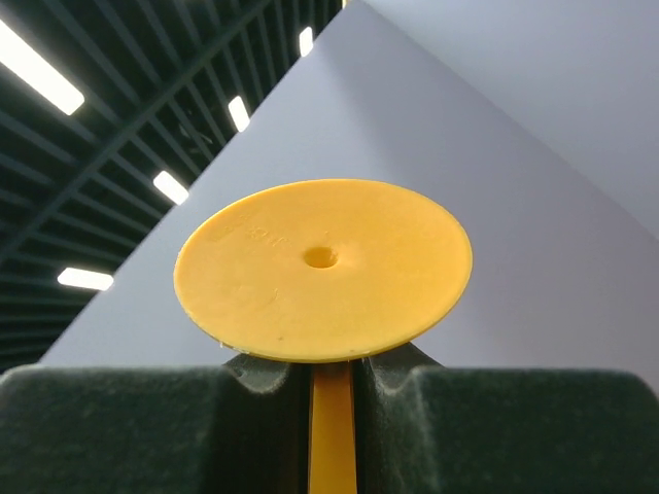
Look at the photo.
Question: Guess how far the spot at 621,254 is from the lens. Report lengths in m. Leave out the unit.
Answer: 0.712

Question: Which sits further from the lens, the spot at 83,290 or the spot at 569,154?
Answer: spot at 83,290

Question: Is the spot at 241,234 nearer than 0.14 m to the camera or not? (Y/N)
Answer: Y

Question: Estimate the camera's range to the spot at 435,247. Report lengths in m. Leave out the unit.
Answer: 0.100

